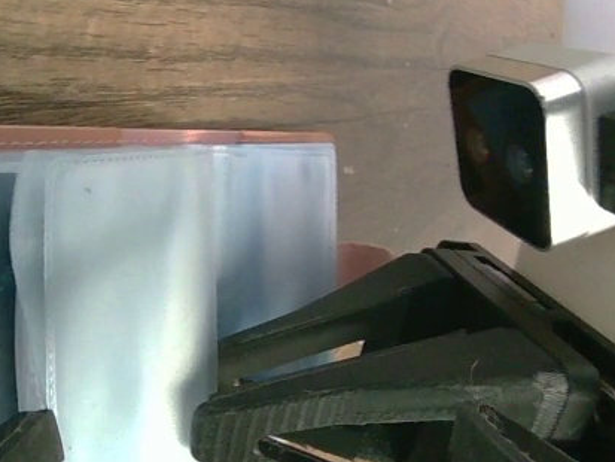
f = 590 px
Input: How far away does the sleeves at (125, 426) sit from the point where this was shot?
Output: 0.115 m
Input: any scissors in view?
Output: no, none in view
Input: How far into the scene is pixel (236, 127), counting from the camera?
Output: 0.169 m
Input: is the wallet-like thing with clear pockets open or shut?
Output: open
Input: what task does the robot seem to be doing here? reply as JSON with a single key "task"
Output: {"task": "handling a card holder with clear plastic sleeves"}
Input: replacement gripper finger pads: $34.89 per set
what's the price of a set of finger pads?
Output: $34.89
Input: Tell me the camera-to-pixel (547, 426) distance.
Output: 0.133 m
